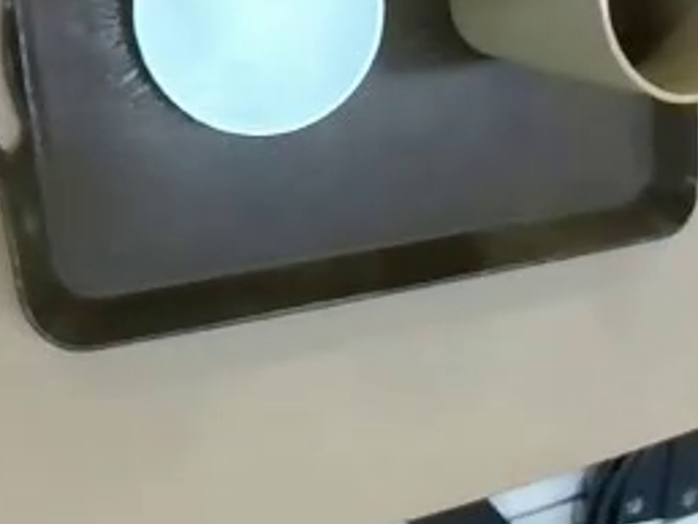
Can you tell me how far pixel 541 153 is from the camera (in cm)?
55.3

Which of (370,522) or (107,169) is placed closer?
(107,169)

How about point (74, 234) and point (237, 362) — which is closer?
point (74, 234)

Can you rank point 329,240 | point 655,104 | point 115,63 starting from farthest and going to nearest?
point 655,104
point 329,240
point 115,63

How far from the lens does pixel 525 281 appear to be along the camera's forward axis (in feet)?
1.878

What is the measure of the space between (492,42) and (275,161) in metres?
0.126

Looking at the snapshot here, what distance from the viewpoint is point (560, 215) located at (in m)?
0.566

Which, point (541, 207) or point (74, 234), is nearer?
point (74, 234)

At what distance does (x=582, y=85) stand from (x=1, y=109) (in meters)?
0.319

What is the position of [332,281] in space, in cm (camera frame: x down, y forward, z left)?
(1.0, 51.3, 0.8)

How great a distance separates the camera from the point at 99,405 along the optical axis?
50.5 cm

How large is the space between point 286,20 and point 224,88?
0.150ft

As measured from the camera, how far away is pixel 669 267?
23.89 inches

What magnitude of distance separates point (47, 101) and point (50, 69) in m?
0.016

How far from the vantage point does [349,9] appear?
44.9 centimetres

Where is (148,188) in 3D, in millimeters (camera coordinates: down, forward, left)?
(-37, 485, 100)

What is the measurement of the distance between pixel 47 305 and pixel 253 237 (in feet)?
0.367

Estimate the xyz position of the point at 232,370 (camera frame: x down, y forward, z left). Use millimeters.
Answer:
(58, 525, 62)

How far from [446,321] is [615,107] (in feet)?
0.525

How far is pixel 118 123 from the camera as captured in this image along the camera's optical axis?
0.472 meters

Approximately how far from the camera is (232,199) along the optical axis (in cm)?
50.0

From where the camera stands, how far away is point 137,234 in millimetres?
488

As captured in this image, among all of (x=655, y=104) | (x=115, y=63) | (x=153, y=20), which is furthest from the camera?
(x=655, y=104)
